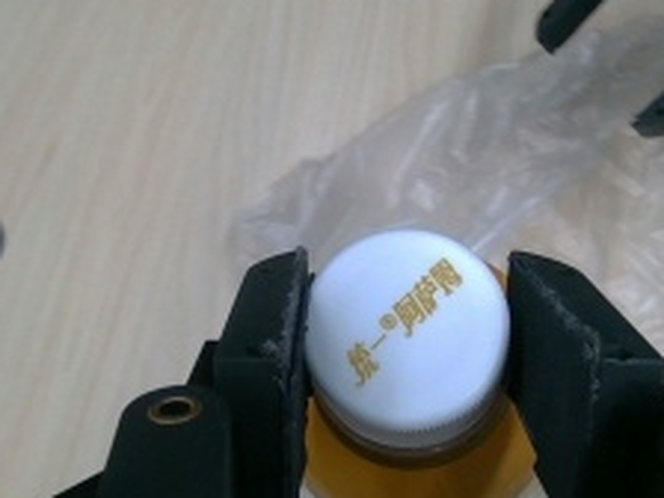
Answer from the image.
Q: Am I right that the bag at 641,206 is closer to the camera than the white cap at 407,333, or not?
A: no
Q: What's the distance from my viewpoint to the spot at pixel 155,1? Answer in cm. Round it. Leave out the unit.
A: 47
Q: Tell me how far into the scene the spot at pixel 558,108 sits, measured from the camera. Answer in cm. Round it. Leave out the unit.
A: 38
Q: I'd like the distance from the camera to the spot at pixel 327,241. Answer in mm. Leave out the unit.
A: 362
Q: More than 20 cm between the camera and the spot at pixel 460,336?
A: no
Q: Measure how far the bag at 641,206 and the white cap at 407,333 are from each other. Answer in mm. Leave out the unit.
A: 309
